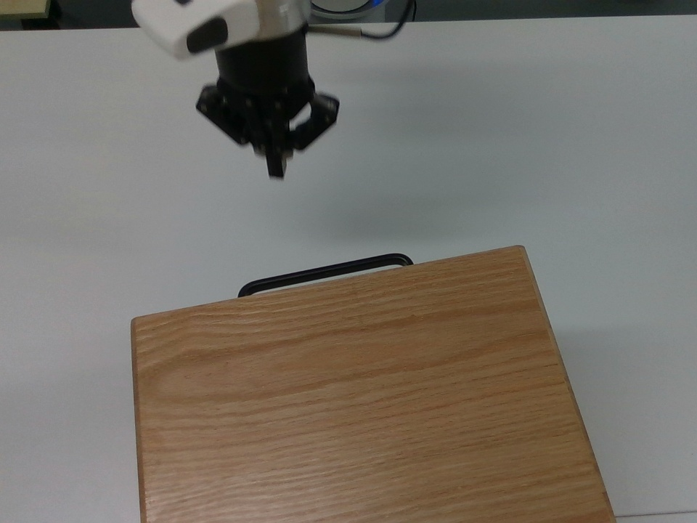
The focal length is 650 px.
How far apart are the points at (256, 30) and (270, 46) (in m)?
0.022
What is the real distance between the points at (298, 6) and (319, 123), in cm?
12.0
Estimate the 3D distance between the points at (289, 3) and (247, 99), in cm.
11.0
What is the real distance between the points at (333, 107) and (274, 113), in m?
0.052
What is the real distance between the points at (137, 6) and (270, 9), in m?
0.093
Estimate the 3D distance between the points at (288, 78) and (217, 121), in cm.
10.1
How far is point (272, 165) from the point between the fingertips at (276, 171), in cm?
1.9
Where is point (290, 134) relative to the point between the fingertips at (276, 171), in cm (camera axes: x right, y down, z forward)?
2.0, -2.9, -4.3
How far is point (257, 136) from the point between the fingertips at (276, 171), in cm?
5.8
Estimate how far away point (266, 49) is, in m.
0.495
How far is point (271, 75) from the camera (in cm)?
51.6
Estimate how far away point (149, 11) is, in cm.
45.2
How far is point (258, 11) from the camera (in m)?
0.462
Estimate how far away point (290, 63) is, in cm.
51.7
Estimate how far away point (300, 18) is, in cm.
48.9
